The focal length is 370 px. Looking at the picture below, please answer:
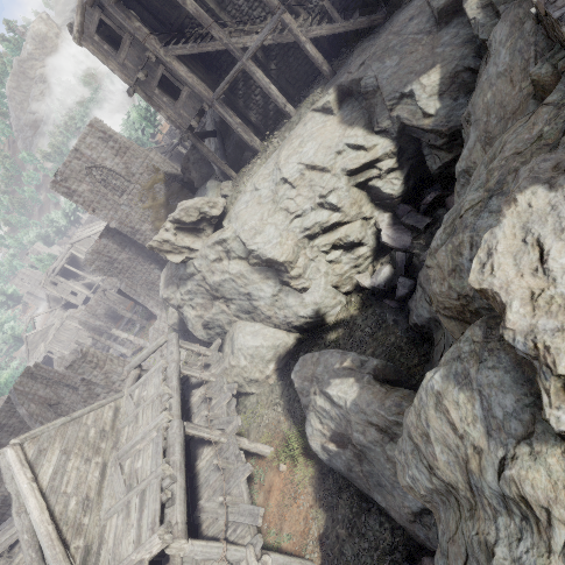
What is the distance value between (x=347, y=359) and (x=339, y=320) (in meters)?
5.45

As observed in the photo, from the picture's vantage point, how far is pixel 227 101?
75.8 feet

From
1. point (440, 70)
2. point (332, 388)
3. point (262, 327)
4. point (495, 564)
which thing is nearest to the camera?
point (495, 564)

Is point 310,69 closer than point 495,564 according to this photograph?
No

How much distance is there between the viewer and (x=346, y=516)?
36.3 ft

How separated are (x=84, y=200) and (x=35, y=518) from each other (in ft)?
80.3

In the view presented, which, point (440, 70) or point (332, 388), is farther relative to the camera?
point (440, 70)

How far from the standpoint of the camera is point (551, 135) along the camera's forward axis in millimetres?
5079

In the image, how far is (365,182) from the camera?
14663mm

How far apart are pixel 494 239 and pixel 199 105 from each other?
1745cm

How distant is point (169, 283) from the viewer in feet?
70.5

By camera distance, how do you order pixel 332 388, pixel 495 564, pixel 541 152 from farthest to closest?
1. pixel 332 388
2. pixel 541 152
3. pixel 495 564

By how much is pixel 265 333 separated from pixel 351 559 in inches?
376

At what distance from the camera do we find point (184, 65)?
672 inches

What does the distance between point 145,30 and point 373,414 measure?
56.9 ft

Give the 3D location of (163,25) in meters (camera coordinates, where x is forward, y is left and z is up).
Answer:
(17.78, 5.25, 11.54)

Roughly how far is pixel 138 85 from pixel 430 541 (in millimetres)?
20409

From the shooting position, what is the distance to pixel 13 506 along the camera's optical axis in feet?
38.7

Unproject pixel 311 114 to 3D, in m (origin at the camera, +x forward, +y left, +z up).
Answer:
(16.04, -1.30, 7.06)

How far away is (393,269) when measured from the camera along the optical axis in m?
13.5

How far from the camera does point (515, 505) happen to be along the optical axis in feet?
10.0

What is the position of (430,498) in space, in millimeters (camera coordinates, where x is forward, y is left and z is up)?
(4475, -1883, -2735)

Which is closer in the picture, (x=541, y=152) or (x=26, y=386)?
(x=541, y=152)
